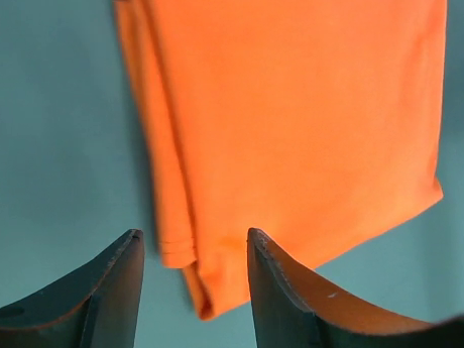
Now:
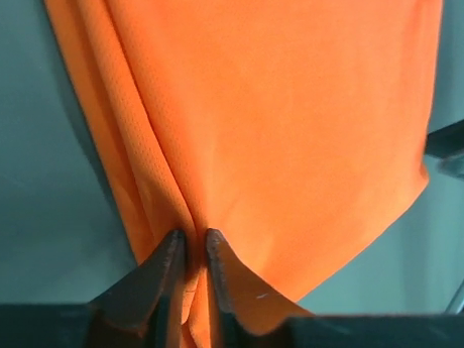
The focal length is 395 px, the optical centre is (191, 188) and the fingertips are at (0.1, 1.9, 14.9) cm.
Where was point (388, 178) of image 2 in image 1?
[388, 179]
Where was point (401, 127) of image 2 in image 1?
[403, 138]
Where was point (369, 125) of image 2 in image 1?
[367, 134]
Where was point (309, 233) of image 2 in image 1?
[307, 216]
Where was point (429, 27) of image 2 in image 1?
[432, 57]
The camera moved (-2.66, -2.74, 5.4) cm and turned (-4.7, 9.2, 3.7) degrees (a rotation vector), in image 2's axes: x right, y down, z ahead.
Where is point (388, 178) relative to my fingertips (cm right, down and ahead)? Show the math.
Match in image 1: (388, 179)
Lens distortion: small
With the camera's turn undone = (388, 179) rotated by (4.7, -9.2, -3.7) degrees = (313, 138)
Shift in x = 313 - 388 = -75 px
Pixels from centre = 313 - 191 = 122 px
Depth = (focal length * move right - pixels from centre * move ahead) / shift = (395 * (-2.66) - 122 * 5.4) / (-75) = (-1050.7 - 658.8) / (-75) = -1709.5 / (-75) = 22.8 cm
Right of the camera = (x - centre x) * depth / focal length = (388 - 191) * 22.8 / 395 = 11.4 cm
Down from the camera = (y - centre y) * depth / focal length = (178 - 188) * 22.8 / 395 = -0.6 cm
Offset = (right, down, depth) - fingertips = (11.4, -0.6, 22.8) - (0.1, 1.9, 14.9) = (11.3, -2.5, 7.9) cm
Is that point where the fingertips would close? no
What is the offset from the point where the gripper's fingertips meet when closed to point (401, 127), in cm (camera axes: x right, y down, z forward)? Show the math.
Match in image 1: (403, 138)
Lens distortion: small
With the camera's turn undone = (403, 138) rotated by (4.7, -9.2, -3.7) degrees = (325, 98)
Shift in x = 325 - 401 = -76 px
Pixels from centre = 325 - 191 = 134 px
Depth = (focal length * move right - pixels from centre * move ahead) / shift = (395 * (-2.66) - 134 * 5.4) / (-76) = (-1050.7 - 723.6) / (-76) = -1774.3 / (-76) = 23.3 cm
Right of the camera = (x - centre x) * depth / focal length = (401 - 191) * 23.3 / 395 = 12.4 cm
Down from the camera = (y - centre y) * depth / focal length = (127 - 188) * 23.3 / 395 = -3.6 cm
Offset = (right, down, depth) - fingertips = (12.4, -3.6, 23.3) - (0.1, 1.9, 14.9) = (12.3, -5.5, 8.4) cm
Is that point where the fingertips would close? no
